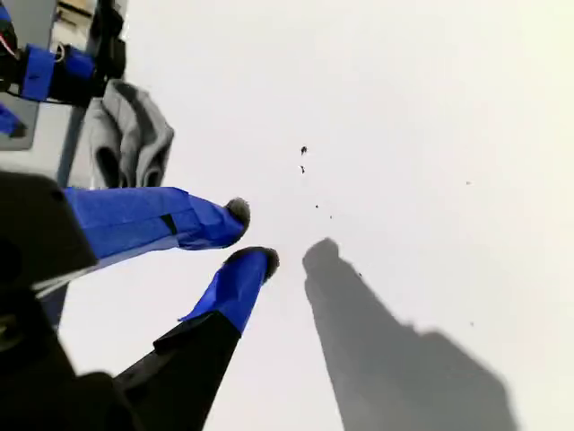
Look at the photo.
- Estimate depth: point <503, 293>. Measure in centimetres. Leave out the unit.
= 10.0
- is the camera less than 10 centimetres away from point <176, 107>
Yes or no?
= No
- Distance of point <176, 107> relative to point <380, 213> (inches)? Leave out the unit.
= 7.8
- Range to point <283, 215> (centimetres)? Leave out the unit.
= 17.6
